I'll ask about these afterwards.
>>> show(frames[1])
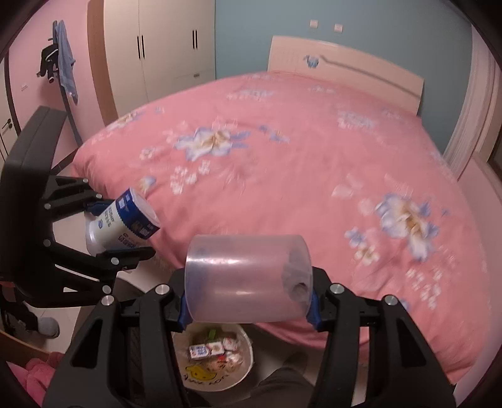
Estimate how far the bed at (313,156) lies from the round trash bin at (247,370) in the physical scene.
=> About 60.6cm.
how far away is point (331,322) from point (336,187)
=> About 41.4cm.
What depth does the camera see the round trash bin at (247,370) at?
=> About 34.7cm.
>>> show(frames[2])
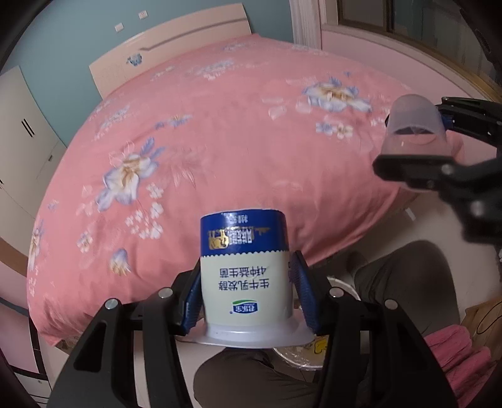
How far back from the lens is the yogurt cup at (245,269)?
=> About 7.7cm.
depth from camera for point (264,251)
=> About 8.0cm.
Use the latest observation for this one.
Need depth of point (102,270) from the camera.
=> About 26.4cm.
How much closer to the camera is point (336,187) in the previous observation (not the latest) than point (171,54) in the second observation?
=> 95.3cm.
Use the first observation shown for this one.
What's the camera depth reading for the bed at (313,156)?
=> About 52.4cm.
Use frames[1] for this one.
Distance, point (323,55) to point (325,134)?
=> About 167.4cm.
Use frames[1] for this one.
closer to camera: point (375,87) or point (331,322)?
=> Point (331,322).
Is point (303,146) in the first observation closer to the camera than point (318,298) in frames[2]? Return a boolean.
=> False
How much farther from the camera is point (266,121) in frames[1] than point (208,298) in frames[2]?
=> 60.0cm.
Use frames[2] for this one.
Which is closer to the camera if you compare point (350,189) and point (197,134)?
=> Point (350,189).
